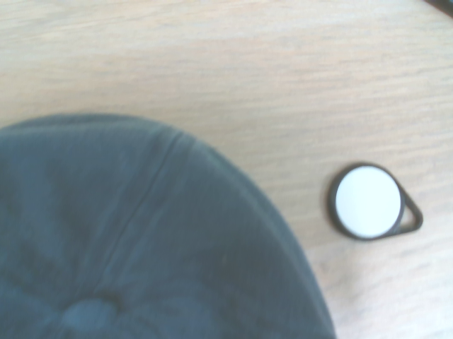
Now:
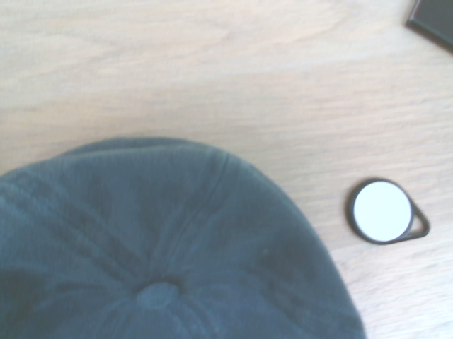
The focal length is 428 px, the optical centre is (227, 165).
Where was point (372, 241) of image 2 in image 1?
[356, 238]
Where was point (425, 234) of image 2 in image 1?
[417, 228]
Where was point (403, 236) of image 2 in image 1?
[392, 230]
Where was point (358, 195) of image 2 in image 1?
[341, 183]
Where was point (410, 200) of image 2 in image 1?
[401, 188]
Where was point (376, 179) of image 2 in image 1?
[363, 164]
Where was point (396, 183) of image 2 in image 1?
[385, 168]
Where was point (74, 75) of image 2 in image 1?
[13, 41]
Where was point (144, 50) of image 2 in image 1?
[94, 11]
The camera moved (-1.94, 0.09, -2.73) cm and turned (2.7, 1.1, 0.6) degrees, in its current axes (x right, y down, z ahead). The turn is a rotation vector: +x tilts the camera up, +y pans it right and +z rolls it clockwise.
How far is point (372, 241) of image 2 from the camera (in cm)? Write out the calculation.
In image 1: (356, 238)
Lens distortion: small
With the camera's turn undone = (356, 238) rotated by (-2.7, -1.1, -0.6) degrees = (349, 257)
Shift in x = 349 - 372 = -23 px
Pixels from centre = 349 - 227 = 122 px
Depth = (focal length * move right - pixels from centre * move ahead) / shift = (428 * (-1.94) - 122 * (-2.73)) / (-23) = (-830.32 - (-333.06)) / (-23) = -497.26 / (-23) = 21.6 cm
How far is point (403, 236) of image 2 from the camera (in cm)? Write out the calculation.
In image 1: (392, 230)
Lens distortion: small
With the camera's turn undone = (392, 230) rotated by (-2.7, -1.1, -0.6) degrees = (385, 249)
Shift in x = 385 - 403 = -18 px
Pixels from centre = 385 - 227 = 158 px
Depth = (focal length * move right - pixels from centre * move ahead) / shift = (428 * (-1.94) - 158 * (-2.73)) / (-18) = (-830.32 - (-431.34)) / (-18) = -398.98 / (-18) = 22.2 cm
